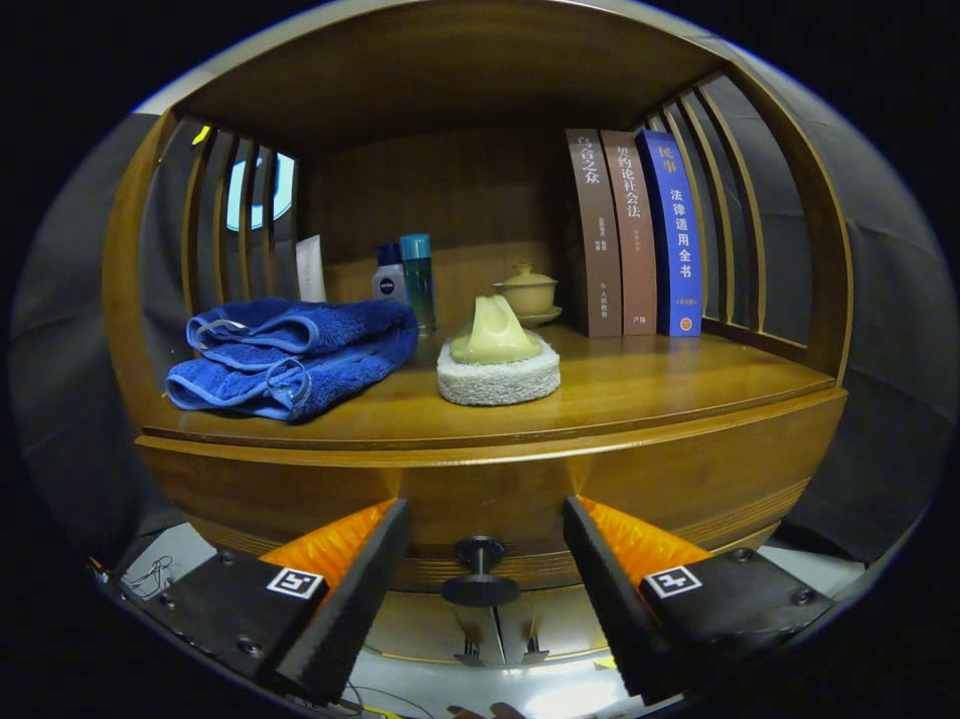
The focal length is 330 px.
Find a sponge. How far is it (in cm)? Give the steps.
Pixel: (502, 383)
Opposite edges: (437, 375), (557, 367)
Apparent size = √((557 - 437)² + (375 - 367)²) = 120 px
Actual size ≈ 6.6 cm
Distance = focal length × actual size / apparent size = 330 × 6.6 / 120 = 18.1 cm
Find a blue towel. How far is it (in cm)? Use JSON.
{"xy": [296, 355], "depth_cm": 18.6}
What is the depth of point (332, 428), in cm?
15.4
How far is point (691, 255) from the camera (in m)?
0.27
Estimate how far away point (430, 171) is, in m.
0.39
